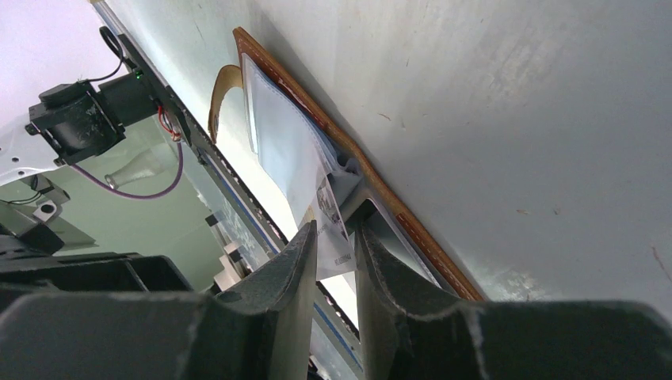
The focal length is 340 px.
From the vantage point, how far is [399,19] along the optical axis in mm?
83

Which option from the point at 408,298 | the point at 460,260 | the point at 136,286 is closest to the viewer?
the point at 408,298

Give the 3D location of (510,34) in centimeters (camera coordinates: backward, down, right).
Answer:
(-6.4, -3.0, 3.3)

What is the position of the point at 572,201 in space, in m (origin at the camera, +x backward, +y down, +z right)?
(-0.072, 0.002, 0.049)

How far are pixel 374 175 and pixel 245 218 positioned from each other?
0.340 meters

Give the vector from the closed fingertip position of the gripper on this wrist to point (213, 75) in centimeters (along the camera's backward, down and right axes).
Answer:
(-9.1, -9.8, -8.7)

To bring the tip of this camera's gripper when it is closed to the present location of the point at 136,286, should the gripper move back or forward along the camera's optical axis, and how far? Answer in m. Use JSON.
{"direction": "forward", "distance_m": 0.038}

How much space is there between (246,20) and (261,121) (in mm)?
45

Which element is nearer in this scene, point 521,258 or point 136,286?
point 521,258

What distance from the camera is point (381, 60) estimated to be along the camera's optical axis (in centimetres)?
9.6

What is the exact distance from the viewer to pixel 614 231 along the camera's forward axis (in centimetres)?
6.8

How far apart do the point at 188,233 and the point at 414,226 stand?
1.591 meters

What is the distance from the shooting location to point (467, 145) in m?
0.087

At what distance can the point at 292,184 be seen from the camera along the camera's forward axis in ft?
0.584

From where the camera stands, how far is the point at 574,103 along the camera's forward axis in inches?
2.42

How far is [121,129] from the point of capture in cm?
47.6

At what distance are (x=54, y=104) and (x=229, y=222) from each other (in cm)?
31.9

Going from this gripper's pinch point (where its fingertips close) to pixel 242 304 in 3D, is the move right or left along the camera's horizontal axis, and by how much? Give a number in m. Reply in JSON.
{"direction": "left", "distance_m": 0.017}

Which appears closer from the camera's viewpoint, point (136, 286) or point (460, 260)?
point (460, 260)

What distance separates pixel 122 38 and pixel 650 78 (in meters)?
0.599

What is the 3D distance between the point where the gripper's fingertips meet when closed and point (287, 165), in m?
0.044

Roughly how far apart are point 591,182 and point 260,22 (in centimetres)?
13.1

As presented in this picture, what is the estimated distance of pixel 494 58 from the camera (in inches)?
2.73

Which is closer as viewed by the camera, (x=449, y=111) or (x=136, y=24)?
(x=449, y=111)

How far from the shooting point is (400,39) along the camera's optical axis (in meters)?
0.087

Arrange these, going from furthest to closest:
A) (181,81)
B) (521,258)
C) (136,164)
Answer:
1. (136,164)
2. (181,81)
3. (521,258)

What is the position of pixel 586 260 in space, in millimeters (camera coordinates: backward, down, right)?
(-76, 16, 56)
